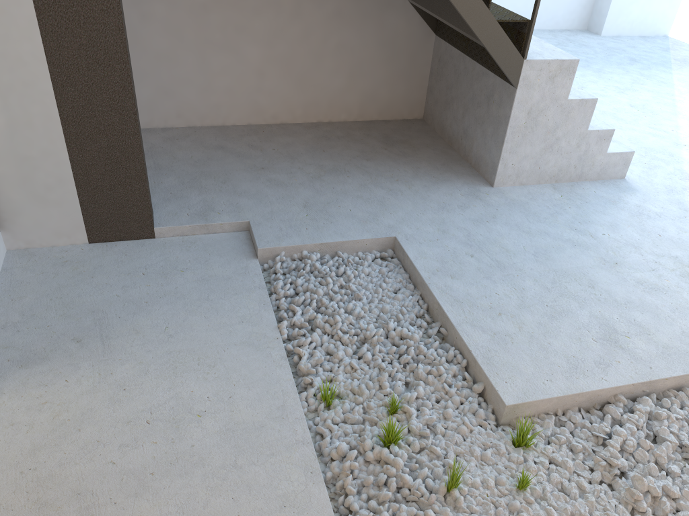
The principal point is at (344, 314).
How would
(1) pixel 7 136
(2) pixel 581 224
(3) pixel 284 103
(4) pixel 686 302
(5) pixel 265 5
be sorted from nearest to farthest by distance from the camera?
(1) pixel 7 136
(4) pixel 686 302
(2) pixel 581 224
(5) pixel 265 5
(3) pixel 284 103

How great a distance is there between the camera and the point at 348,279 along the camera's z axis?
110 inches

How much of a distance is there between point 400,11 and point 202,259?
2.28m

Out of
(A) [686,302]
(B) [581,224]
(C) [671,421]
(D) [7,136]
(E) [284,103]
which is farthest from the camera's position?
(E) [284,103]

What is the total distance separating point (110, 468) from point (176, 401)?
1.09 ft

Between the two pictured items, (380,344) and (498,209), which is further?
(498,209)

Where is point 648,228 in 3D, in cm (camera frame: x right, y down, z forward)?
(167, -47, 327)

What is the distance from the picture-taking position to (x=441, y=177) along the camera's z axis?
11.9 ft

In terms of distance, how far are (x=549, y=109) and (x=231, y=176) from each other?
1838 millimetres

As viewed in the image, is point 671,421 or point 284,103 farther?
point 284,103

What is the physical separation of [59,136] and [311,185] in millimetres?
1347

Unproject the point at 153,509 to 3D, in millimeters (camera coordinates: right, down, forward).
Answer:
(-573, 586, 1777)

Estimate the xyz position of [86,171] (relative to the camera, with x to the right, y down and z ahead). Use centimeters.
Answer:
(-116, -64, 268)

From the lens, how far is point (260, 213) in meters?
3.12

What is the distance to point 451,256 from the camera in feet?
9.54

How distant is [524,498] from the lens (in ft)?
6.27

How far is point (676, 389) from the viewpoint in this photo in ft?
7.82

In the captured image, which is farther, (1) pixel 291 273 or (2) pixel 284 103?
(2) pixel 284 103

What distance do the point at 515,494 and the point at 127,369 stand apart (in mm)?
1455

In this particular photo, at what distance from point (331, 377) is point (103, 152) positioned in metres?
1.45

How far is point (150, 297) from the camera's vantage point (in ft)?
8.48

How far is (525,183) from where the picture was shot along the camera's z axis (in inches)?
142

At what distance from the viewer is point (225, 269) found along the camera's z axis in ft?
9.18
